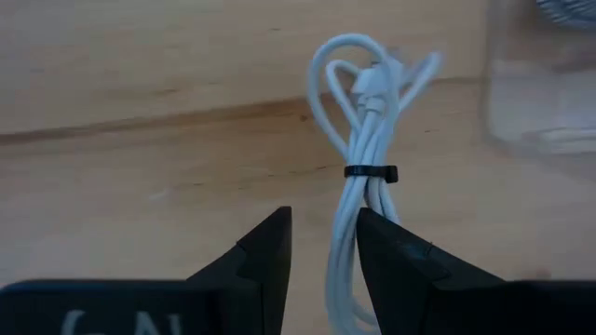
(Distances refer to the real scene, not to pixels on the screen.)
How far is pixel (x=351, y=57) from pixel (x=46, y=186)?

150 millimetres

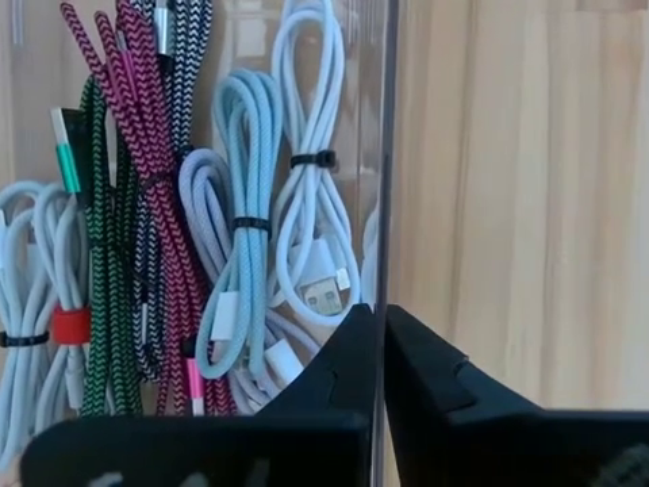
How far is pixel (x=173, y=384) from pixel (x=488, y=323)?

128 millimetres

